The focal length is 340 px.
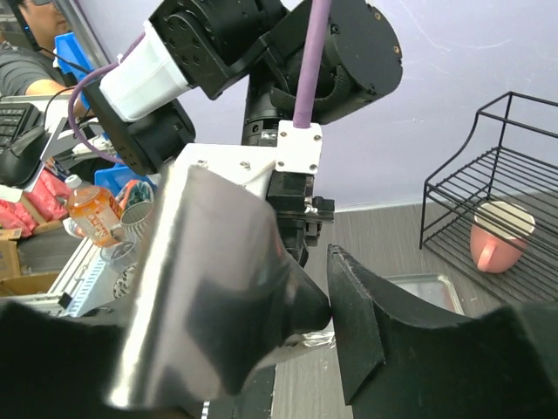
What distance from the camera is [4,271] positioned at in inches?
79.41

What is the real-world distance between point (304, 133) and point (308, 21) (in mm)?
62

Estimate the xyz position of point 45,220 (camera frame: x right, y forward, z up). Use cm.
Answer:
(-169.2, 243.8, -8.2)

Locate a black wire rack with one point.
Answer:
[497, 175]

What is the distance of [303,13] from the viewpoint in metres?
0.190

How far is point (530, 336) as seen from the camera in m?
0.032

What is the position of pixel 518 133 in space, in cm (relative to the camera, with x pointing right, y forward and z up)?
(48.6, 68.9, 15.3)

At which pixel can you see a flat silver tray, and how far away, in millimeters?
(427, 283), 610 millimeters

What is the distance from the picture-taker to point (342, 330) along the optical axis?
0.349 feet

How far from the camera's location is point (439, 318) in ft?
0.223

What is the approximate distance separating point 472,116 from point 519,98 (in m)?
0.082

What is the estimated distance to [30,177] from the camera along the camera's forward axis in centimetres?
52.2

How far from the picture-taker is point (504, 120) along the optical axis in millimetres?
568

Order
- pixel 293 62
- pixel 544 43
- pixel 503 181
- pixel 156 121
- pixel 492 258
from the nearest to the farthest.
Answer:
pixel 293 62
pixel 156 121
pixel 492 258
pixel 544 43
pixel 503 181

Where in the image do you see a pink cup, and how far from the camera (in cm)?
[497, 240], 51.3 cm

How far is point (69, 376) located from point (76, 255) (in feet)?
3.267

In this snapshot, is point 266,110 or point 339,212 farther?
point 339,212

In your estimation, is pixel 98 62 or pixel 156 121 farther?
pixel 98 62

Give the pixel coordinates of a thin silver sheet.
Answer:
(210, 279)

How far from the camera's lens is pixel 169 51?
0.833ft

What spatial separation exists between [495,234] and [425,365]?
0.536 metres
